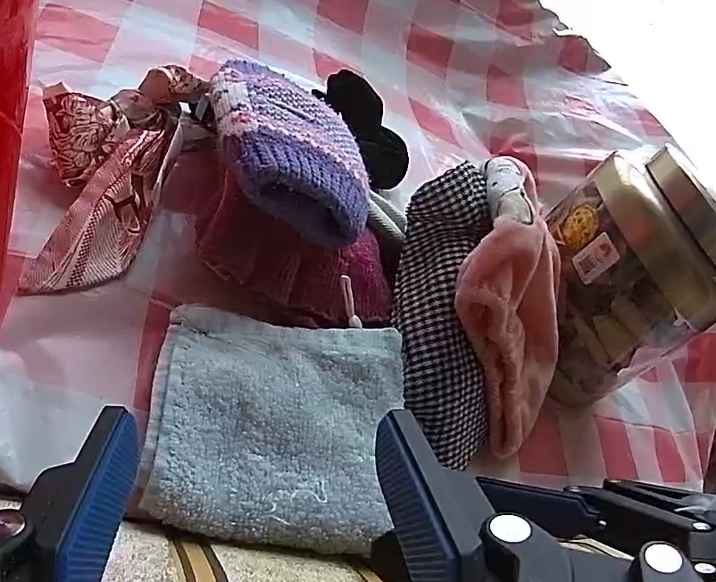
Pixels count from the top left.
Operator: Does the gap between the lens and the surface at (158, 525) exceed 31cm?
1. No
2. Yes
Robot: 1
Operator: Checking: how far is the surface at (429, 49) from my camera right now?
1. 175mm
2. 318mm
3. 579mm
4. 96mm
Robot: 3
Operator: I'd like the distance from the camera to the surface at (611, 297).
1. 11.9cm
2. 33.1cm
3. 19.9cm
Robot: 2
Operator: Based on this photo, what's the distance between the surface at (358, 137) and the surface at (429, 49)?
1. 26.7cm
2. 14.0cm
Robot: 1
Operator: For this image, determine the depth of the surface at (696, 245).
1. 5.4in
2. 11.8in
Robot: 2
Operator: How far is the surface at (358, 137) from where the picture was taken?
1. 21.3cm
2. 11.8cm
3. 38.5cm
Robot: 3
